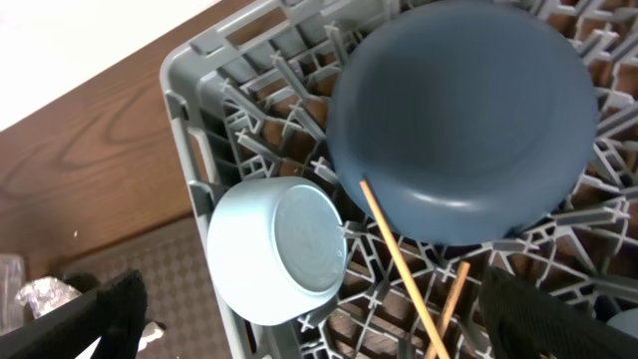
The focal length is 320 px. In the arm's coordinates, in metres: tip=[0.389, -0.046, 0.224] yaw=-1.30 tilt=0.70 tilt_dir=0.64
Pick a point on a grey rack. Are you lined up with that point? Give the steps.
Grey rack: at (217, 71)
Going straight down, the gripper lands at: (384, 265)
Offset right in the picture ≈ -0.161 m
Offset up in the picture ≈ 0.196 m
Picture right, in the arm's axes = (cos(yaw), sin(yaw)) = (cos(-1.30), sin(-1.30)) = (0.267, -0.964)
Picture up, in the arm's axes = (-sin(yaw), cos(yaw)) = (0.964, 0.267)
Move = offset right * picture right + offset up * picture up = -0.161 * (0.267, -0.964) + 0.196 * (0.964, 0.267) = (0.146, 0.208) m
Goal = tip + move = (0.389, -0.046) + (0.146, 0.208) = (0.535, 0.162) m
Distance to move = sqrt(0.146^2 + 0.208^2) = 0.254 m
Lined up (within 0.02 m)? 0.254 >= 0.02, so no
